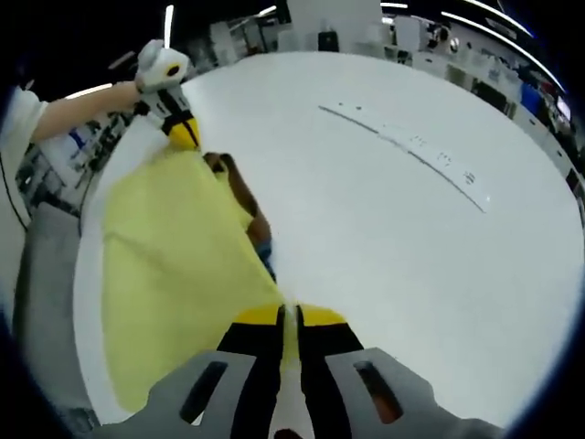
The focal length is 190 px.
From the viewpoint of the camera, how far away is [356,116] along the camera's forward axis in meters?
0.256

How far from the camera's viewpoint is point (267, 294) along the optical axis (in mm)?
124

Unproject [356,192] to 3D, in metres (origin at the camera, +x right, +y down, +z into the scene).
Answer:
(0.061, -0.026, 0.172)

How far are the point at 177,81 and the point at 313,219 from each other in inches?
11.90

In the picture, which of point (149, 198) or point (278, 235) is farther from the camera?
point (149, 198)

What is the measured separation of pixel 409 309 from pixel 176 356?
17.1 cm

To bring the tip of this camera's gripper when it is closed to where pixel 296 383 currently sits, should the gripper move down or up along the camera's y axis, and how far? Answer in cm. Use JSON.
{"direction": "down", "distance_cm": 4.9}

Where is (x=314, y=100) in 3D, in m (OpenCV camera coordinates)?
(0.047, -0.228, 0.318)

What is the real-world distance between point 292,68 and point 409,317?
786mm

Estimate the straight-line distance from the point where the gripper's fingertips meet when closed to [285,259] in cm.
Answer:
3.5

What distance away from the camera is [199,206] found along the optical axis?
0.178 meters

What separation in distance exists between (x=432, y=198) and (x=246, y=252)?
177mm

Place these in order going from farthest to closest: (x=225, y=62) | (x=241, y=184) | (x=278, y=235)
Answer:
1. (x=225, y=62)
2. (x=241, y=184)
3. (x=278, y=235)

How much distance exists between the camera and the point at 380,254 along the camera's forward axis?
0.442 feet

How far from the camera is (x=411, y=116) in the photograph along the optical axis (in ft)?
0.796

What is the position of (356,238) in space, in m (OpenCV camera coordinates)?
(0.052, 0.014, 0.146)

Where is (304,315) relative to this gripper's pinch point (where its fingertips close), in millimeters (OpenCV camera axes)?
(-4, -7, -37)

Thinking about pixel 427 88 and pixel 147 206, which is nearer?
pixel 147 206

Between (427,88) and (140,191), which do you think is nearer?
(140,191)

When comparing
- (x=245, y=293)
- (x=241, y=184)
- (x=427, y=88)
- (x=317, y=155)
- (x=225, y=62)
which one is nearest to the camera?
(x=245, y=293)

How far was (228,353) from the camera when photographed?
58 millimetres

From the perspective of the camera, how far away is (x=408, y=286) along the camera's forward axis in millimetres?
116

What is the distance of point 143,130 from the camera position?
1.767ft

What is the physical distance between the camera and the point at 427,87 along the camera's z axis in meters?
0.337

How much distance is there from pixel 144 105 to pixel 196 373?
33.6 cm

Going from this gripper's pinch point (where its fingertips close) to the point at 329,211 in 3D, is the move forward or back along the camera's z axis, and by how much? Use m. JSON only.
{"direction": "forward", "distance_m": 0.038}

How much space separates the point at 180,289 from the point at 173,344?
0.153 ft
